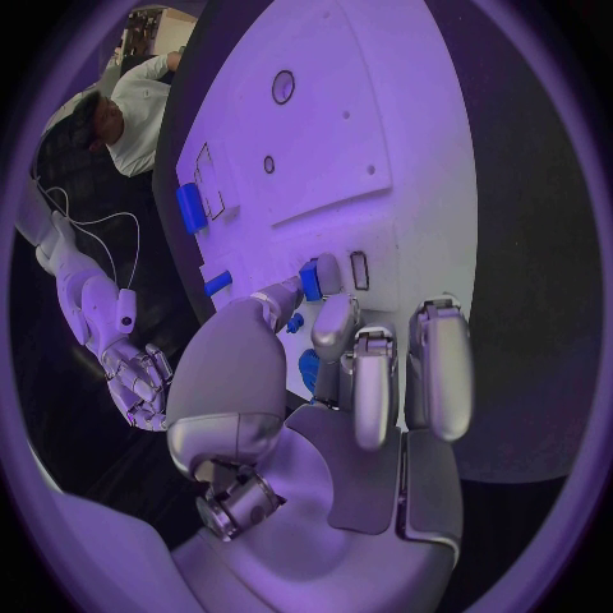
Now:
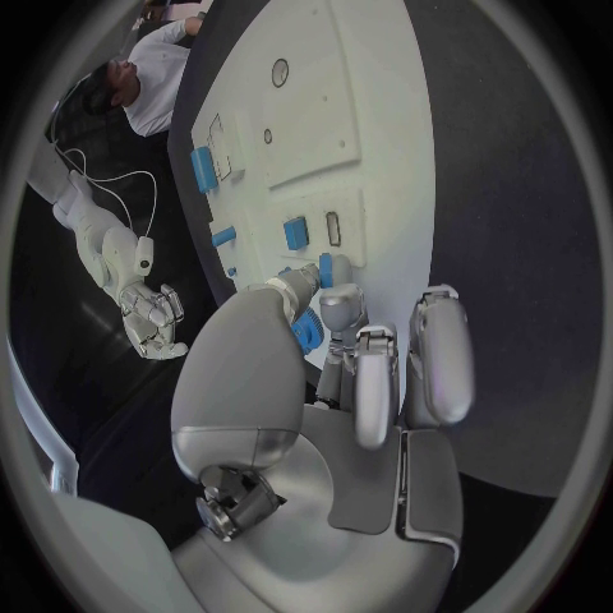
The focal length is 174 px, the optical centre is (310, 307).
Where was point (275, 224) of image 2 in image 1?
[281, 267]
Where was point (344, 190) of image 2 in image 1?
[373, 225]
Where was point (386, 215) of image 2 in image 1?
[423, 251]
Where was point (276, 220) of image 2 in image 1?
[283, 262]
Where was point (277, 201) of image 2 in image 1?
[283, 240]
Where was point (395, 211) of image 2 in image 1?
[433, 246]
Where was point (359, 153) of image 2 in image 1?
[391, 180]
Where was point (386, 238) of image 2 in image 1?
[422, 276]
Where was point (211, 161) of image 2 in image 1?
[199, 198]
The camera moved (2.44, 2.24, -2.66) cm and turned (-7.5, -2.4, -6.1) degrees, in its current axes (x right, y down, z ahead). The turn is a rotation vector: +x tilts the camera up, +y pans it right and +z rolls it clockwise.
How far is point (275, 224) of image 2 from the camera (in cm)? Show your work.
In image 1: (281, 267)
Lens distortion: too large to triangulate
Estimated depth ≈ 19.5 cm
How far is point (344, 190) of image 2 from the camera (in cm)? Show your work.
In image 1: (373, 225)
Lens distortion: too large to triangulate
Estimated depth ≈ 12.5 cm
